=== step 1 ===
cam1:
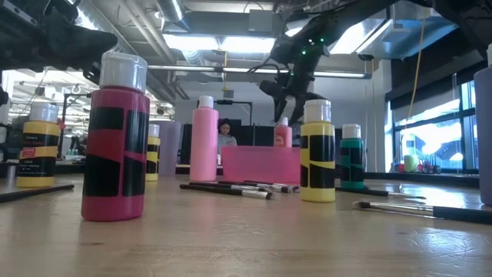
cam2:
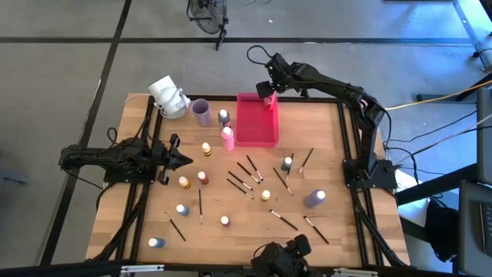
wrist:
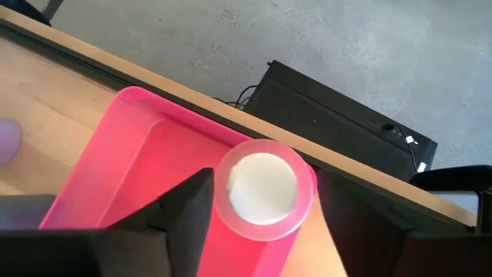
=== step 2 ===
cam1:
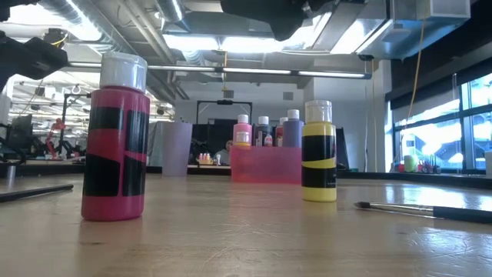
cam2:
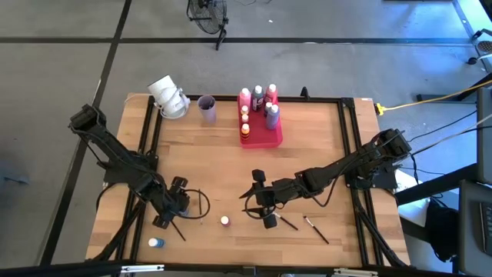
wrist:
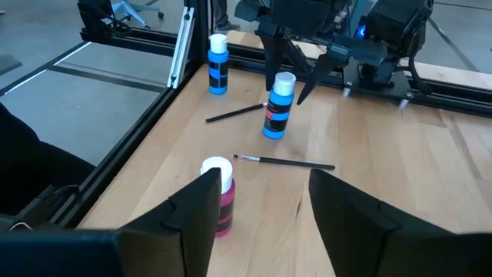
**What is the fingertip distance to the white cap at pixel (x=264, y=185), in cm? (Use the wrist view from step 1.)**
0.6 cm

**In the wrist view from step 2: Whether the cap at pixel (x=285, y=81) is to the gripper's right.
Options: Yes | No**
Yes

